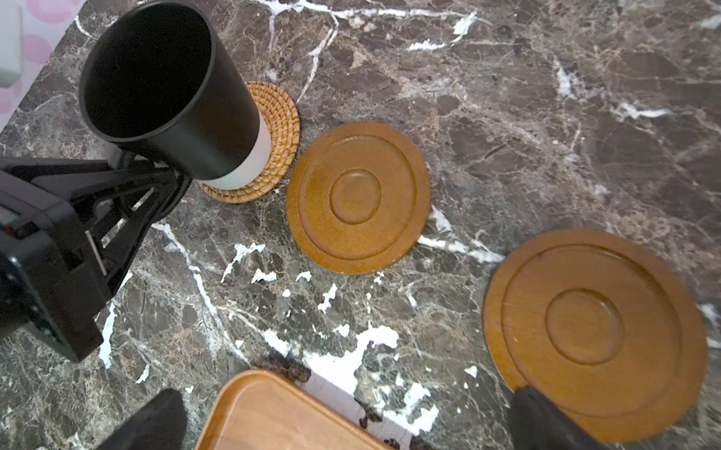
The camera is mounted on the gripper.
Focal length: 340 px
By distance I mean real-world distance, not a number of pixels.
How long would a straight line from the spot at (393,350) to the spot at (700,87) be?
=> approximately 25.1 centimeters
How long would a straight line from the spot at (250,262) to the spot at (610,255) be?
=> approximately 24.3 centimeters
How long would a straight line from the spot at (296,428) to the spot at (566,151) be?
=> approximately 25.3 centimeters
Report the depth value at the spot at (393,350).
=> approximately 23.4 centimeters
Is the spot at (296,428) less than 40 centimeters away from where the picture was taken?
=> yes
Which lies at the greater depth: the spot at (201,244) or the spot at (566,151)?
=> the spot at (201,244)
